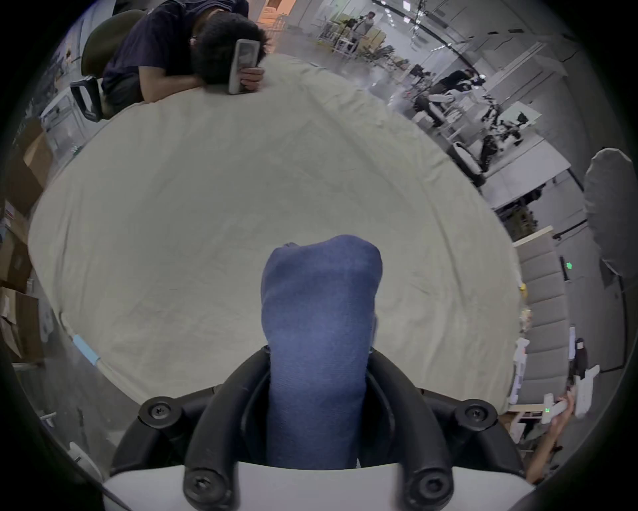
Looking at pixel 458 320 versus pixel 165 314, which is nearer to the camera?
pixel 165 314

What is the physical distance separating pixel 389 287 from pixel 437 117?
398.1 centimetres

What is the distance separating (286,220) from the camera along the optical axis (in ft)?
0.850

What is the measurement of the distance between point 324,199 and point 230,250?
166mm

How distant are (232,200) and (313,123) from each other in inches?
10.92

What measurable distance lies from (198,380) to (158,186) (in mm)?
265

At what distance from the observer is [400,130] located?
56.1cm

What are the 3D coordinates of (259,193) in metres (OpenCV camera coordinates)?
(-0.087, -0.092, 0.258)

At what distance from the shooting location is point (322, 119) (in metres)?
0.383

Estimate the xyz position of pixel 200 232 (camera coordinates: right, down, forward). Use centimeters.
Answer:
(-15.0, -3.1, 20.8)

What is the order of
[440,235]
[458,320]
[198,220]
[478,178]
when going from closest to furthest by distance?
[198,220] → [458,320] → [440,235] → [478,178]

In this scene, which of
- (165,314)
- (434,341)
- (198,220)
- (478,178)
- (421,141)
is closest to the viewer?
(165,314)

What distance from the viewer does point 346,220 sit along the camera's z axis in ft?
0.981

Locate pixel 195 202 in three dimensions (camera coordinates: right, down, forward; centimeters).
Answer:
(-16.7, -7.3, 21.6)

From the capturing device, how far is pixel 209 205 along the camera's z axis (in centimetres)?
22.3

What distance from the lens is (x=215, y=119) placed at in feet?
0.902

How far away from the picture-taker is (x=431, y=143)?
679mm

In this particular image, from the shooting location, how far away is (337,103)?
17.70 inches

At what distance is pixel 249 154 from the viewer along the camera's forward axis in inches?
10.79

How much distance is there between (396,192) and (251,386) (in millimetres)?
425

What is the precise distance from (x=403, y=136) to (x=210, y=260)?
2.268 ft

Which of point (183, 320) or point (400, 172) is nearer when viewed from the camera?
point (183, 320)

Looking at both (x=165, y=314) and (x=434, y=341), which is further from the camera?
(x=434, y=341)
